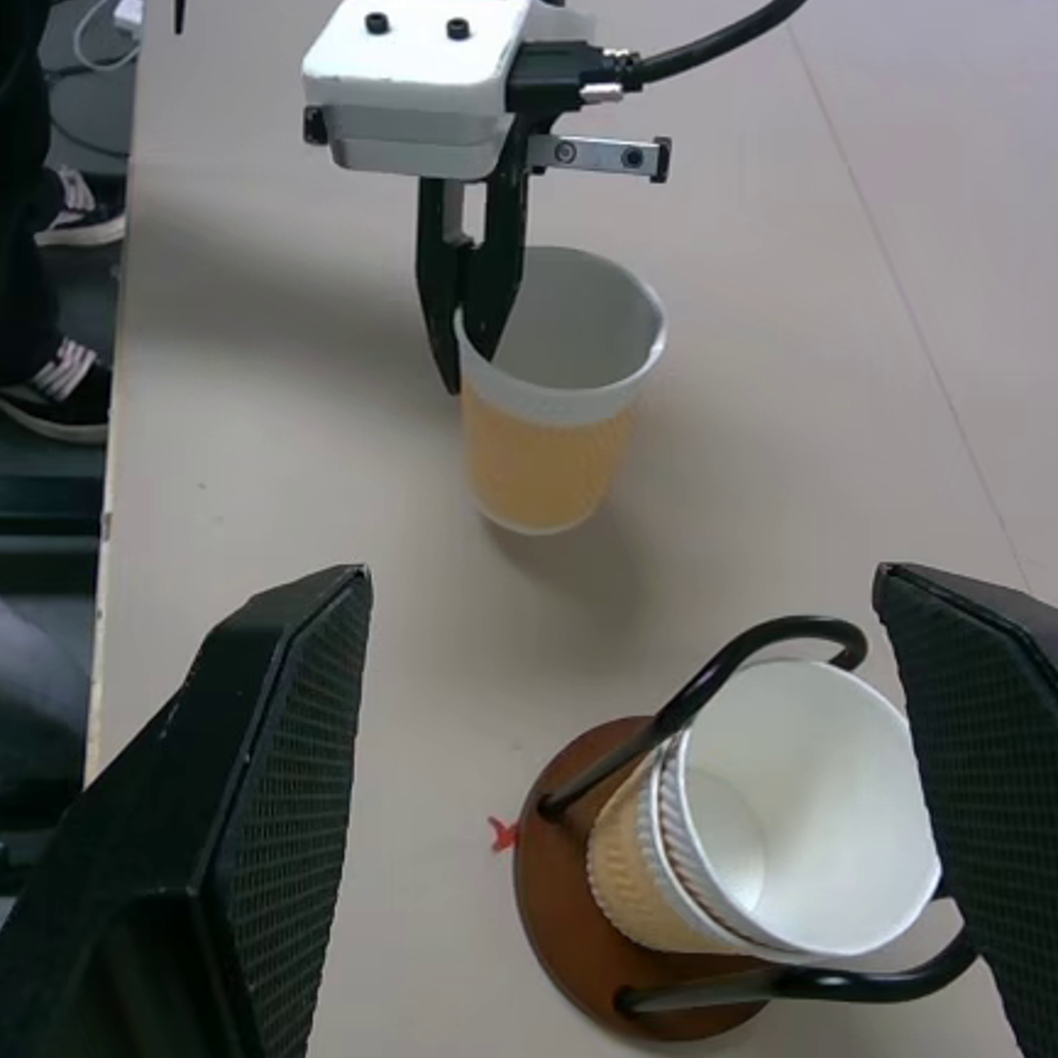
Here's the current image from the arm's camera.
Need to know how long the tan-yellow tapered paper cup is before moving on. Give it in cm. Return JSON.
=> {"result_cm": 10.7}
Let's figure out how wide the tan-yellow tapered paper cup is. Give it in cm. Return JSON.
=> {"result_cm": 6.3}
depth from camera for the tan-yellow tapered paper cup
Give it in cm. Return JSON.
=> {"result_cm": 31.7}
